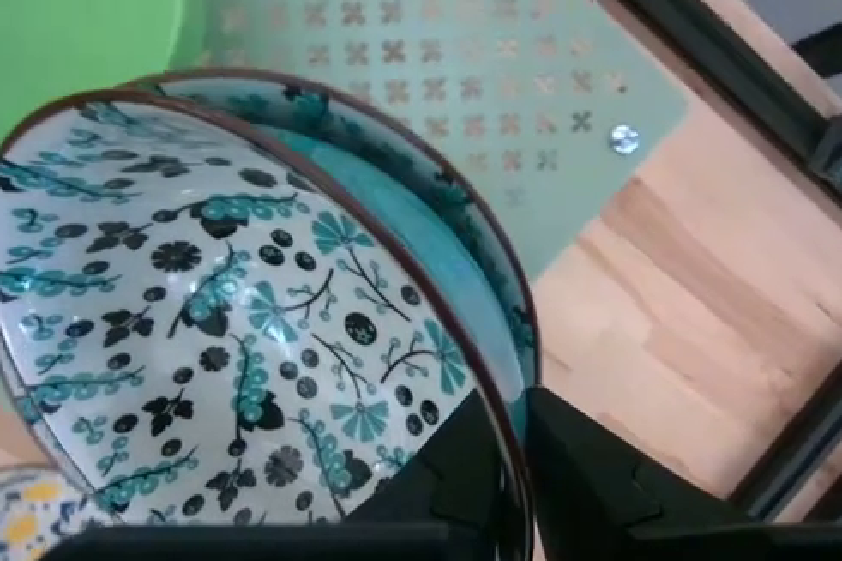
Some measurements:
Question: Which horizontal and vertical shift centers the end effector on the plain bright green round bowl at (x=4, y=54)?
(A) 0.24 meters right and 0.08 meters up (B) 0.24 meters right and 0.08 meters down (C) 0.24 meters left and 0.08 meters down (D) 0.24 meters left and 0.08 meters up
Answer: D

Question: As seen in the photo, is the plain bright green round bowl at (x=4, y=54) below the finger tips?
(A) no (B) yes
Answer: A

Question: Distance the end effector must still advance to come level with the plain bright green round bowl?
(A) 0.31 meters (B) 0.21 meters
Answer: B

